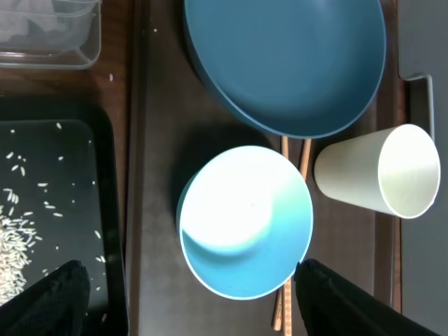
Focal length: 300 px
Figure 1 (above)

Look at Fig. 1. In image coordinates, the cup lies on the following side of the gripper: right.
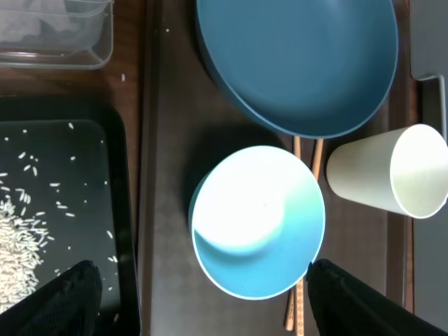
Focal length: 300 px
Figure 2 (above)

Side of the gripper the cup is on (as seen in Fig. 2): right
